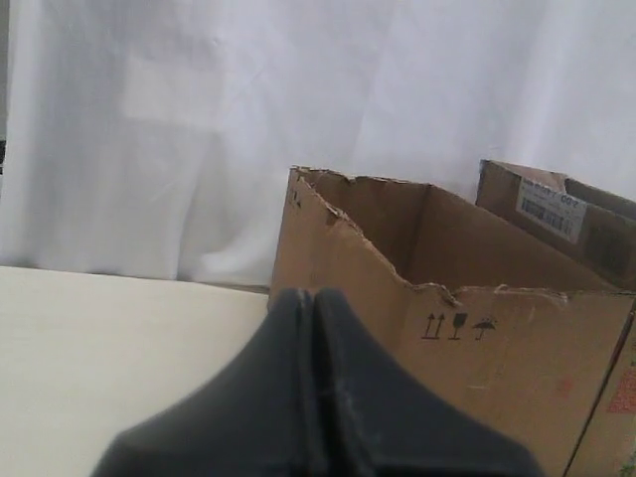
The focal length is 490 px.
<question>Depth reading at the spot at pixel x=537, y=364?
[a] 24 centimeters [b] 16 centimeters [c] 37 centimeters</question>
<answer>c</answer>
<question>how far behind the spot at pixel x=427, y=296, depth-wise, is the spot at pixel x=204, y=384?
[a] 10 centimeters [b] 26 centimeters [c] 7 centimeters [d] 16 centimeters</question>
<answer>d</answer>
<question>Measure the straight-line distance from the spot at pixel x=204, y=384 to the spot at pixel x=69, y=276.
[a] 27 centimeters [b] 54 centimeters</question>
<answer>a</answer>
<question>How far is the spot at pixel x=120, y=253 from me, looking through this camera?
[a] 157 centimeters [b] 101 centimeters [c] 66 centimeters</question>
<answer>c</answer>
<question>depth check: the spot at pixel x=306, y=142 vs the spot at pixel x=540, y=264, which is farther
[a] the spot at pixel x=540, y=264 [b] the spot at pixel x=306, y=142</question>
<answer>b</answer>
